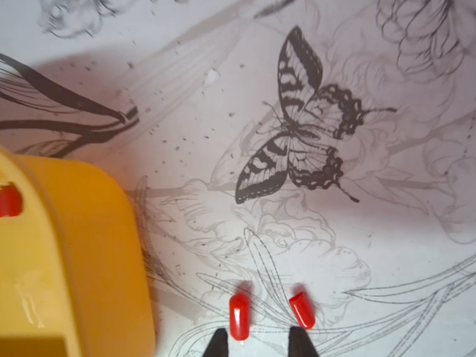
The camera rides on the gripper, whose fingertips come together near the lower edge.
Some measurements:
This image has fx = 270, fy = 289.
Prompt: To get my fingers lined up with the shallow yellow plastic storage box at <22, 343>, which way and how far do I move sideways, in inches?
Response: The horizontal offset in the image from the tool tip to the shallow yellow plastic storage box at <22, 343> is 7.0 in left.

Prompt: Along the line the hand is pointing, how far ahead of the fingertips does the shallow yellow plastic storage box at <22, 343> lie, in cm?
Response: The fingertips would draw even with the shallow yellow plastic storage box at <22, 343> after a forward move of 6.7 cm.

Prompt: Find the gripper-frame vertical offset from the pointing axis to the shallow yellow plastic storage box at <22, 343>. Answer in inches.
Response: In the tool frame, the vertical correction needed to align with the shallow yellow plastic storage box at <22, 343> is 3.8 in down.

